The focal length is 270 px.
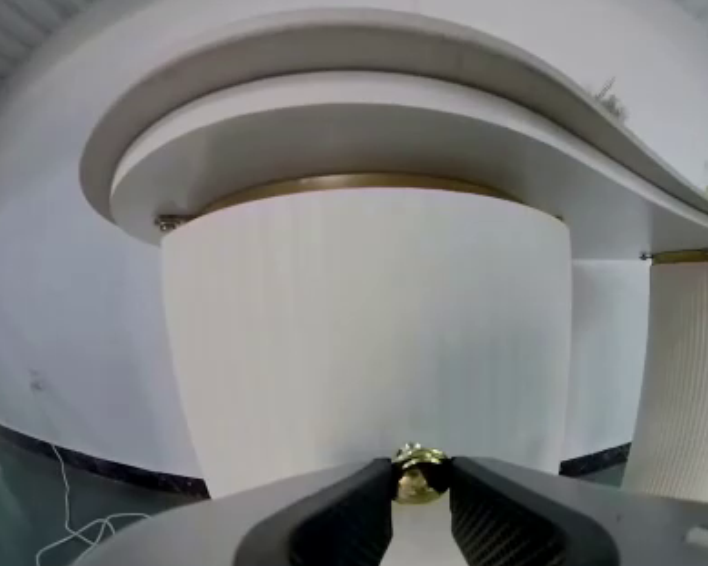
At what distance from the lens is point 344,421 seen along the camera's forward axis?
106 mm

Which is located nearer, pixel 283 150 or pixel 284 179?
pixel 283 150

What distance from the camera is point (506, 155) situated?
130 millimetres

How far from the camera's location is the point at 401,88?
0.323ft

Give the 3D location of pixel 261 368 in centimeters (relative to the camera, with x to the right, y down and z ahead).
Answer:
(-4.1, 3.6, 11.6)

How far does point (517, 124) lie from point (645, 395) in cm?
68.1

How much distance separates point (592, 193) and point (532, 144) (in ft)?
0.327

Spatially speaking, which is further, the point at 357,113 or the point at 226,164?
the point at 226,164

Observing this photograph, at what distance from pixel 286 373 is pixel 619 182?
235 mm

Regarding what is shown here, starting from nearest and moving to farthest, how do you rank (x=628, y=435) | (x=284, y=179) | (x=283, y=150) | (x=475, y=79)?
(x=475, y=79) → (x=283, y=150) → (x=284, y=179) → (x=628, y=435)

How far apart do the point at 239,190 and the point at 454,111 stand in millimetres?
136

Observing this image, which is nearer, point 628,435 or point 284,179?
point 284,179

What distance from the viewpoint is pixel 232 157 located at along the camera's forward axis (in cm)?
13.7

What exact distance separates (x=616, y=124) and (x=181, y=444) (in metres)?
1.143

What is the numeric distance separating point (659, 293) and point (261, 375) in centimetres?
68.4

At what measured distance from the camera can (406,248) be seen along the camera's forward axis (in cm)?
11.4

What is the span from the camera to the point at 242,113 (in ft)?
0.344

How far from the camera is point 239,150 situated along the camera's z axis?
5.14 inches

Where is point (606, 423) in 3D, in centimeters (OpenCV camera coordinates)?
(80.3, 43.7, 56.6)

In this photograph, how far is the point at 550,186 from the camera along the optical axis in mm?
161

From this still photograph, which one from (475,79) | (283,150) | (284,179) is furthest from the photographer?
(284,179)

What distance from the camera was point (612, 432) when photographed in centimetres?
56.0

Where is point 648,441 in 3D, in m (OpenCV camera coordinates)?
(0.621, 0.325, 0.307)
